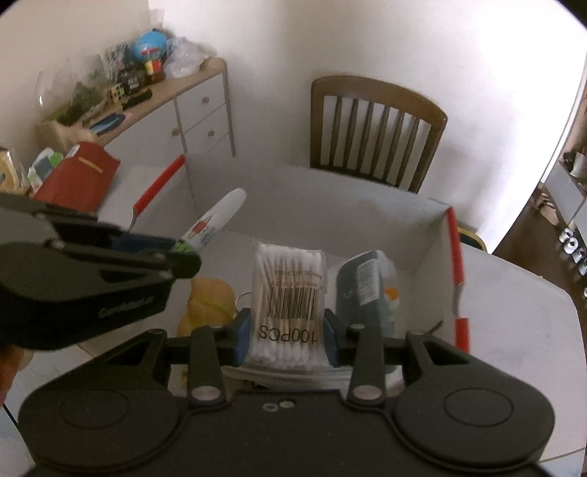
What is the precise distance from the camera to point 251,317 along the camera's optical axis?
129 mm

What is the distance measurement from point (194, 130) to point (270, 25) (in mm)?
446

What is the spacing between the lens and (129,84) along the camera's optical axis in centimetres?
66.1

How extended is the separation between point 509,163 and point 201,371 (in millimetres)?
1129

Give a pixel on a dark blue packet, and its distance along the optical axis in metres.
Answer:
(367,286), 0.183 metres

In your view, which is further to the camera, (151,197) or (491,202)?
(491,202)

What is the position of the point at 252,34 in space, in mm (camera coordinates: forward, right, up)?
(710, -120, 742)

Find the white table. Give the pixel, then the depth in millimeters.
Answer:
(513,322), 249 millimeters

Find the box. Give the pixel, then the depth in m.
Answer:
(421, 235), 0.247 m

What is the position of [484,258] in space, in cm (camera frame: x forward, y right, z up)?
(31.1, 27.7, -0.9)

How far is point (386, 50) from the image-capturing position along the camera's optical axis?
0.633 m

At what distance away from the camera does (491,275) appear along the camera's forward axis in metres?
0.293

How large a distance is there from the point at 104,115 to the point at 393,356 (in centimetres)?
86.5

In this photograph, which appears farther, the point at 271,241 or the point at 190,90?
the point at 190,90

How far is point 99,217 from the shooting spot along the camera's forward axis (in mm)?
357

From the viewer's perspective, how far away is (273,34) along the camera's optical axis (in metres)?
0.697

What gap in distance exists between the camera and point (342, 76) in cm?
73.1

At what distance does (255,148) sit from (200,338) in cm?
110.4

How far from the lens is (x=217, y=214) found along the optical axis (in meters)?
0.201

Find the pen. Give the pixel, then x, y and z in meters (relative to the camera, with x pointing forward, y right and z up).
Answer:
[216,220], at (0.199, -0.053, 0.024)

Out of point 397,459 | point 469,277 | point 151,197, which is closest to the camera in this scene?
point 397,459
